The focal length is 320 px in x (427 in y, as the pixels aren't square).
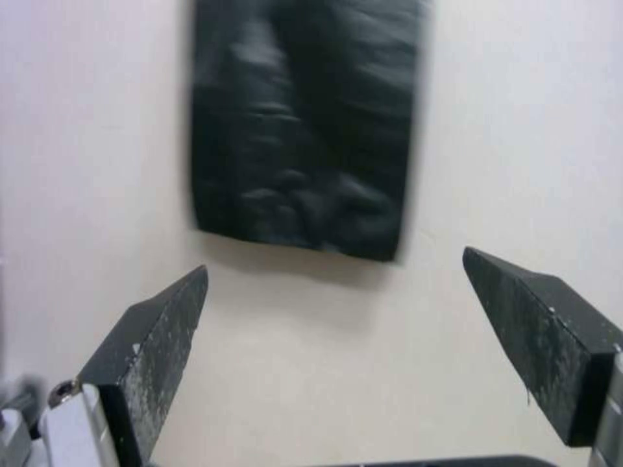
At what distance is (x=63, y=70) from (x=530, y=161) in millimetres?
660

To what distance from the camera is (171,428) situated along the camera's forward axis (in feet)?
1.898

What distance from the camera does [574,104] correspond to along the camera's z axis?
348 millimetres

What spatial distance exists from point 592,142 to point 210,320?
541mm

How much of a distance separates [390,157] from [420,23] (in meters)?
0.120

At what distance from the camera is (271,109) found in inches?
15.83

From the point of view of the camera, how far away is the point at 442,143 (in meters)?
0.388

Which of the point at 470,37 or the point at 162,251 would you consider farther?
the point at 162,251

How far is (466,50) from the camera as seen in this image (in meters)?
0.363

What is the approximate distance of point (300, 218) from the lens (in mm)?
425

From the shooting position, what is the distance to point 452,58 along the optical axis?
368 millimetres

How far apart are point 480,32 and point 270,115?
0.256 metres

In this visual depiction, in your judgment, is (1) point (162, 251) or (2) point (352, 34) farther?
(1) point (162, 251)

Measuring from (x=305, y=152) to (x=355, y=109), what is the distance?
7.4 centimetres

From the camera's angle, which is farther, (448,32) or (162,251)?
(162,251)

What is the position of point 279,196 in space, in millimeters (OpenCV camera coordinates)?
(-44, -41, 423)

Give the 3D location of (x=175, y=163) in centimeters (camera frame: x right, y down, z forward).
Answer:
(-20.4, -8.3, 47.1)

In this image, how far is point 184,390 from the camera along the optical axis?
0.555m

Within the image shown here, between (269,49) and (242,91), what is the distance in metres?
0.052

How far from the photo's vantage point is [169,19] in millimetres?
430

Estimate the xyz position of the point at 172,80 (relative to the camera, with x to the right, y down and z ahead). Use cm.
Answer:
(-19.8, -16.7, 44.7)
